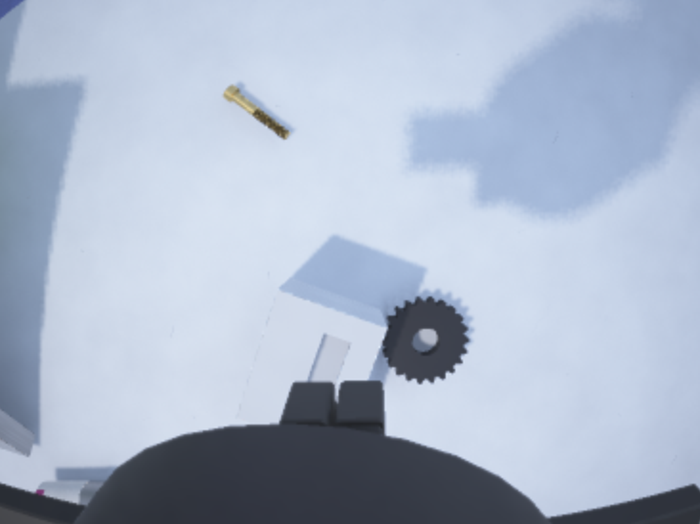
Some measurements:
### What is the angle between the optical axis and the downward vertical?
4 deg

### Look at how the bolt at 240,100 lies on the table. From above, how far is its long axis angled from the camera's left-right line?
38 deg

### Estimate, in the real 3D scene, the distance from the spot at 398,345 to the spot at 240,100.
15.8 centimeters

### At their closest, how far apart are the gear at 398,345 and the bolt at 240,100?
10.9 centimeters

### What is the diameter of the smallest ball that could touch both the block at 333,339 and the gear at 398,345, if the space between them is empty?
0.5 centimeters

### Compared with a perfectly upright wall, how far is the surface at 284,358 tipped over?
90 deg

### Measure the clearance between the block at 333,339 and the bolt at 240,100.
7.4 centimeters

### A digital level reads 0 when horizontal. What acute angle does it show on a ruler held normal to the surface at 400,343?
90 deg

